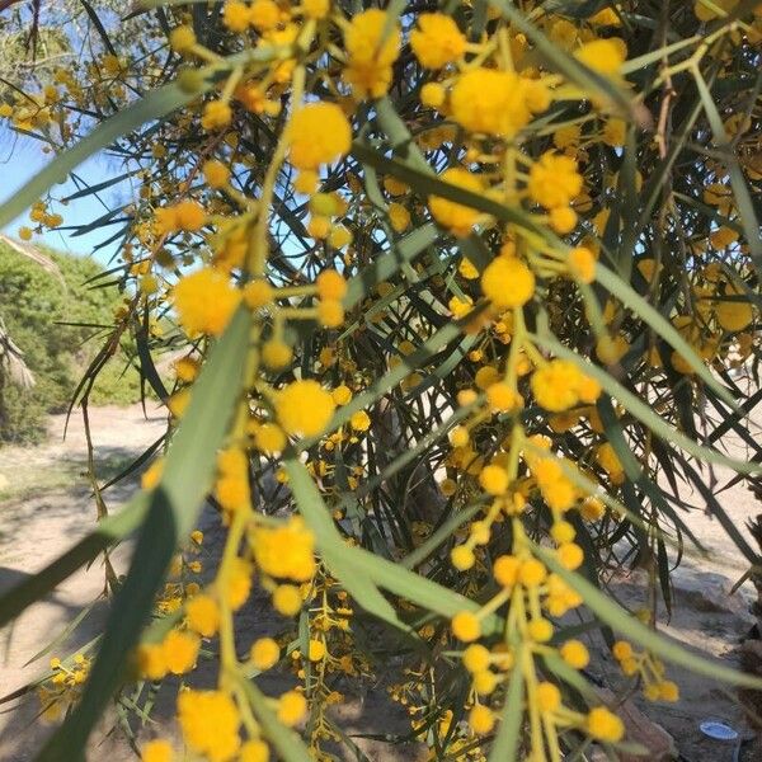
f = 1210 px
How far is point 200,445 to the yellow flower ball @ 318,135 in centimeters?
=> roughly 6.0 cm
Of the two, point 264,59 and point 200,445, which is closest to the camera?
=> point 200,445
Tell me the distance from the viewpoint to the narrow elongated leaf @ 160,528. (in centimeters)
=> roughly 20.4 cm
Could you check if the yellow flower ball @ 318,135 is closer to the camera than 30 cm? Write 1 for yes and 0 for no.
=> 1
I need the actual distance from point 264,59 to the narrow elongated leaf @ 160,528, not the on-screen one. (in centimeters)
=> roughly 9.8 cm
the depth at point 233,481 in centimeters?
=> roughly 22.0 cm
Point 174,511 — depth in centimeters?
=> roughly 20.5 cm
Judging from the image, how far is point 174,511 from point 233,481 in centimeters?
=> roughly 1.7 cm
